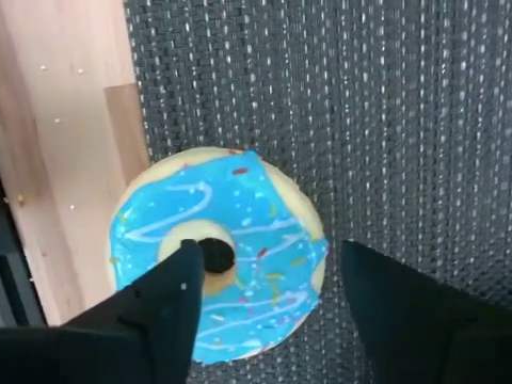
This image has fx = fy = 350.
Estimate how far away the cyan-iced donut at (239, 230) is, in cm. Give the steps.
Actual size ≈ 7.1 cm
Opposite edges: (141, 174), (300, 324)
Size in pixels = √((300 − 141)² + (324 − 174)²) = 219 px
Depth = focal length × actual size ÷ size in pixels = 350 × 7.1 ÷ 219 = 11.3 cm
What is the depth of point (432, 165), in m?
0.128
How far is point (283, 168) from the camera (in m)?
0.130
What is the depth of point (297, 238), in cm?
10.6
